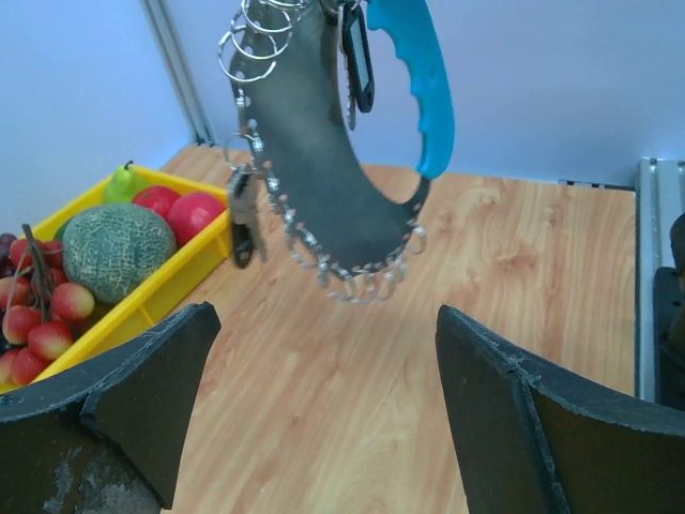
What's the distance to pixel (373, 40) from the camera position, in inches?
25.4
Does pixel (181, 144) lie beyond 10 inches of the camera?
Yes
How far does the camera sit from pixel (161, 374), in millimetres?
104
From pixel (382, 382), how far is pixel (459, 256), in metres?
0.184
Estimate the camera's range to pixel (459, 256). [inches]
20.9
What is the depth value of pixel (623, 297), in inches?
18.2
